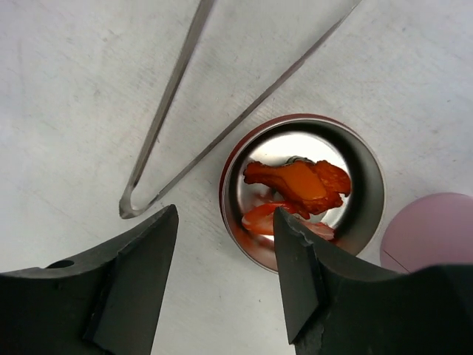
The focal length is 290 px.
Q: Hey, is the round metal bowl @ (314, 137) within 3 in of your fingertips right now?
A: No
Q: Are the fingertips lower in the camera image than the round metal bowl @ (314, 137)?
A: Yes
